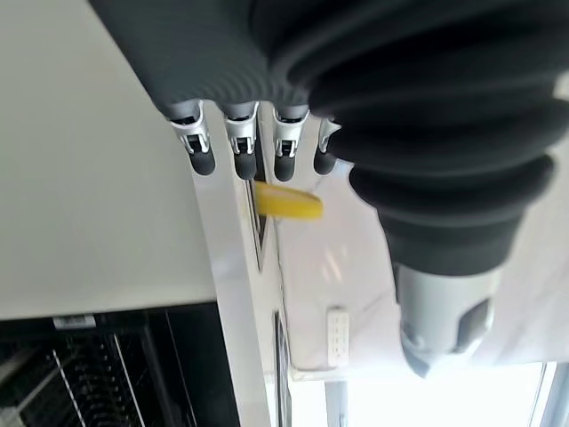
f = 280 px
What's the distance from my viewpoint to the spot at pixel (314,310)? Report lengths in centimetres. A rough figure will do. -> approx. 97 centimetres
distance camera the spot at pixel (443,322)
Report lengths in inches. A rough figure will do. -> approx. 3 inches
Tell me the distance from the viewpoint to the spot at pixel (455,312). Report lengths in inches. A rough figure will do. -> approx. 3 inches
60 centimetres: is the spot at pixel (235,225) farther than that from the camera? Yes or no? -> no
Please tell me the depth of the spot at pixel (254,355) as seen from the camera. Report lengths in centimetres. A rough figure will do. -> approx. 34 centimetres
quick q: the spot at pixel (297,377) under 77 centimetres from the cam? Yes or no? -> no
